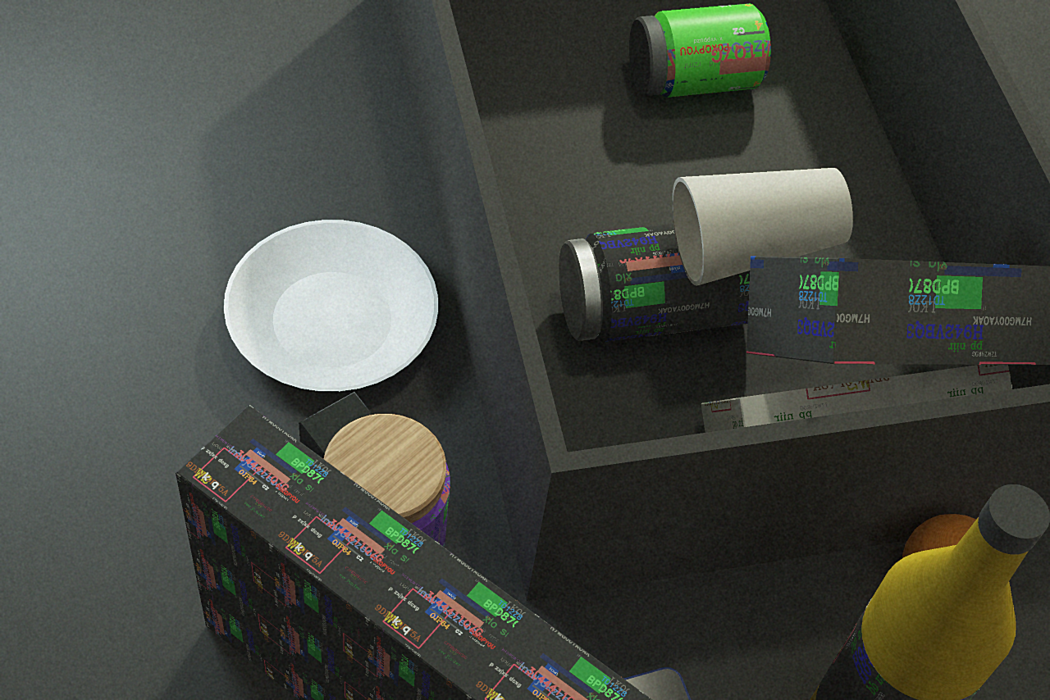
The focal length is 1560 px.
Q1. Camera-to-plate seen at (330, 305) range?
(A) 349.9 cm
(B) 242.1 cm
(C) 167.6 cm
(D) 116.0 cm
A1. D

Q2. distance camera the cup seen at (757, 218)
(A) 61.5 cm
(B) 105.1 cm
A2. B

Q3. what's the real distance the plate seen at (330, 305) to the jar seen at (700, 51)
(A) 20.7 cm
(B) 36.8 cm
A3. B

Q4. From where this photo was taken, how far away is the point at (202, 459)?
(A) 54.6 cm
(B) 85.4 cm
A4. B

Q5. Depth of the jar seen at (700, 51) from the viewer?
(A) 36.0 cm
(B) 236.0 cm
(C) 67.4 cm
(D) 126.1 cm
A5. D

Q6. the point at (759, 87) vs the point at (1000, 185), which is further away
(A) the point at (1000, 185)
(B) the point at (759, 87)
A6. B

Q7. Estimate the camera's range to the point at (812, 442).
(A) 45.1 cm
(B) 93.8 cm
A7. B

